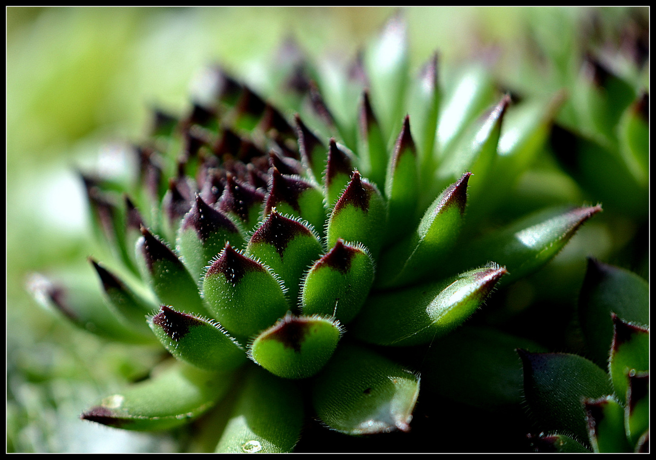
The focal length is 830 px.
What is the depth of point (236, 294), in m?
0.087
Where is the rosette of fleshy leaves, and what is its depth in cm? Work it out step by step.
Location: (310, 246)
Edge pixels: (82, 415), (558, 104)
Span in pixels = √((558 - 82)² + (415 - 104)²) = 569 px
Actual span ≈ 6.5 cm
Distance = focal length × actual span / span in pixels = 830 × 6.5 / 569 = 9.5 cm
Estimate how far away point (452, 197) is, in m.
0.086
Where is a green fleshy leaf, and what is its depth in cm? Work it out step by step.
Location: (425, 309)
Edge pixels: (353, 332), (506, 272)
Span in pixels = √((506 - 353)² + (332 - 272)²) = 164 px
Actual span ≈ 1.8 cm
Distance = focal length × actual span / span in pixels = 830 × 1.8 / 164 = 9.1 cm
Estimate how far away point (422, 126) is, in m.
0.102
